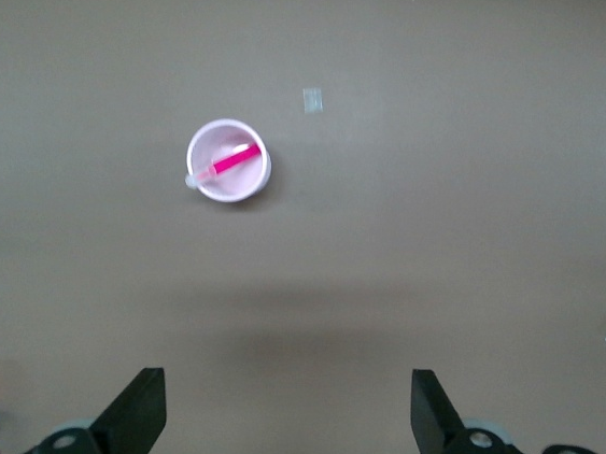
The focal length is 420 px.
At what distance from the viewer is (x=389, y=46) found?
534 millimetres

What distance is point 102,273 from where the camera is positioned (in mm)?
577

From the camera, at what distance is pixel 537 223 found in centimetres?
56.5

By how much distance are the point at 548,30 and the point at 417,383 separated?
572 mm

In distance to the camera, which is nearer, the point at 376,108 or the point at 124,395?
the point at 124,395

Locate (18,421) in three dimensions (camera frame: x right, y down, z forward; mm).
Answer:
(-403, 276, 606)

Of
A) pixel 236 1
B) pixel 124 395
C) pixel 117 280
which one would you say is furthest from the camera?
pixel 117 280

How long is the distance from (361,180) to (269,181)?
0.123 meters

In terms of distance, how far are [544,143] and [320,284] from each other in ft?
1.183

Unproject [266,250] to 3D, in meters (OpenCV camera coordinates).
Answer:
(-0.049, 0.031, 0.572)

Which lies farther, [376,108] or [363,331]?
[363,331]

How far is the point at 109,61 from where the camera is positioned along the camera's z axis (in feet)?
1.770

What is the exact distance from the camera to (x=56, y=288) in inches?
22.83

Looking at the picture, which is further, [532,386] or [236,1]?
[532,386]

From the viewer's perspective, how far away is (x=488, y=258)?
1.875 feet

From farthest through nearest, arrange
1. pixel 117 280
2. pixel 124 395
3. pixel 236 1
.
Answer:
pixel 117 280, pixel 236 1, pixel 124 395

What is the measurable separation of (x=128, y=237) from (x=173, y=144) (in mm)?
140

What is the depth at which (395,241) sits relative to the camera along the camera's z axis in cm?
56.9

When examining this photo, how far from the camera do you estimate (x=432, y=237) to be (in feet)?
1.864

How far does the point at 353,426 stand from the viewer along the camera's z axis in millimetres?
605

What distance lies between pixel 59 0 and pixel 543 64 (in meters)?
0.630

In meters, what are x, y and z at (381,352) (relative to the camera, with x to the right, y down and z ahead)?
(0.112, 0.178, 0.590)

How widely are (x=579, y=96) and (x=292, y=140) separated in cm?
39.0
